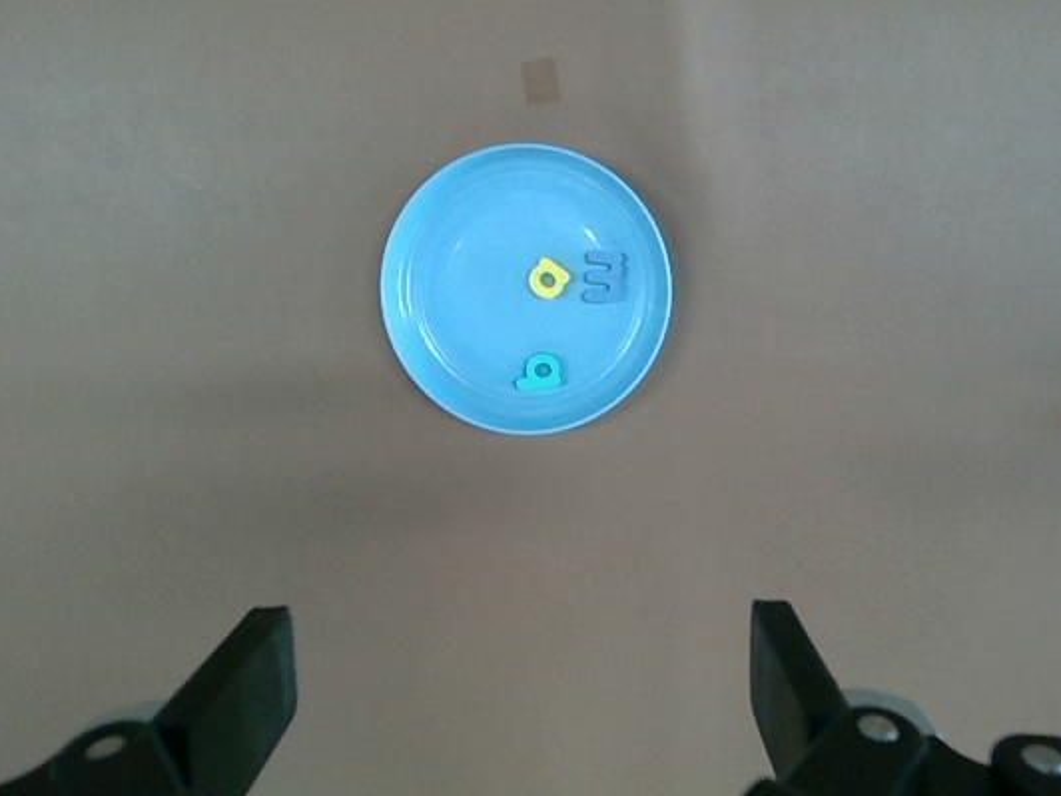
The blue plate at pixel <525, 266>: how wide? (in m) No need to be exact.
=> around 0.20 metres
